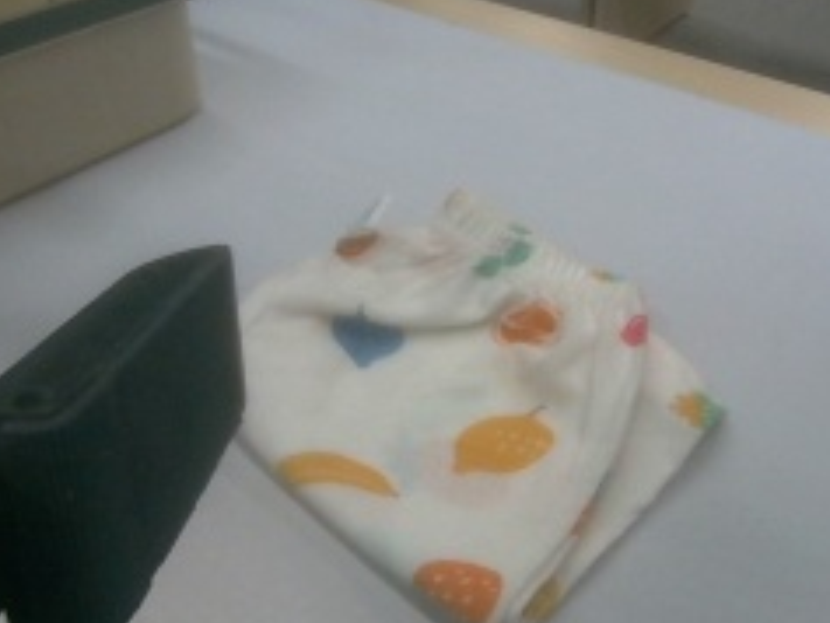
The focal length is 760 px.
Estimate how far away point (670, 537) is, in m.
0.238
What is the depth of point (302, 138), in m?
0.433
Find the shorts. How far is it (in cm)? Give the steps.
Pixel: (478, 418)
Opposite edges: (332, 530), (572, 261)
Apparent span = √((572 - 332)² + (530 - 261)²) = 361 px
Real span ≈ 13.5 cm
Depth = focal length × real span / apparent span = 760 × 13.5 / 361 = 28.4 cm
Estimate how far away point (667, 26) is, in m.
2.286
